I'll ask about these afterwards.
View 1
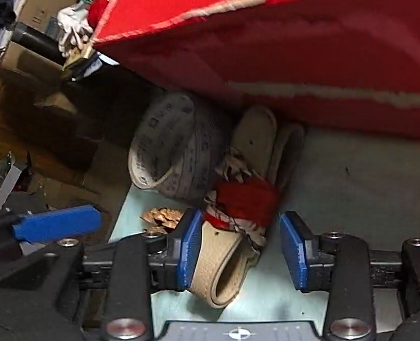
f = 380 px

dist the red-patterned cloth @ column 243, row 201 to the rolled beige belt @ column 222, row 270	4.7 centimeters
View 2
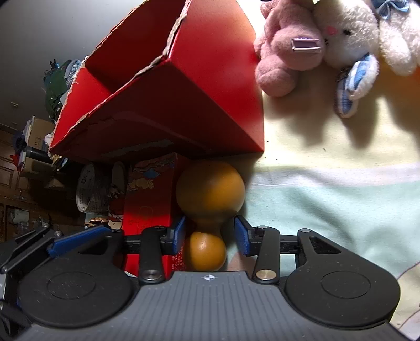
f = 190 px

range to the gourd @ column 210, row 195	14.3 centimeters
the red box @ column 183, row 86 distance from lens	9.9 centimeters
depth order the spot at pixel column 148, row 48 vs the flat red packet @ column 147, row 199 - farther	the spot at pixel column 148, row 48
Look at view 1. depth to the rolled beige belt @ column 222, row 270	23.8 centimeters
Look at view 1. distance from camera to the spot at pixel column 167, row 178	26.5 centimeters
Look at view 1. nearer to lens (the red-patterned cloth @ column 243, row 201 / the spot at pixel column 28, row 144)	the red-patterned cloth @ column 243, row 201
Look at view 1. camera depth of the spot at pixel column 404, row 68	12.1 centimeters
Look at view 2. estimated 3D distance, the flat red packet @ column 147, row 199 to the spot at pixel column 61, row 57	103.6 centimeters
